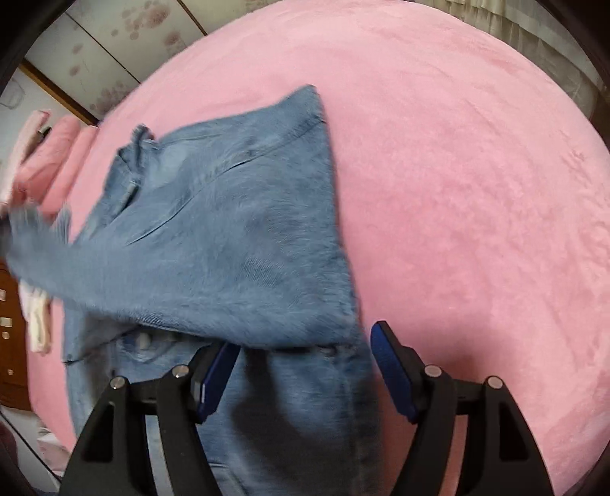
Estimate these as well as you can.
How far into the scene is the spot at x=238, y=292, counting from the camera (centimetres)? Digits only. 12.9
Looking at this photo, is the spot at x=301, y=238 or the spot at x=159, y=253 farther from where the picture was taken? spot at x=159, y=253
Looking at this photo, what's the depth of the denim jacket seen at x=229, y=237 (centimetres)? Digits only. 14.2
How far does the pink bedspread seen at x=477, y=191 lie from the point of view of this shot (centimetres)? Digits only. 10.6
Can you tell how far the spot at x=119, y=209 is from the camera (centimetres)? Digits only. 24.1
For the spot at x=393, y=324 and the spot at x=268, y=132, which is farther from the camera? spot at x=268, y=132
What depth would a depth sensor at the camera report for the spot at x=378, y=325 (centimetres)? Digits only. 9.8
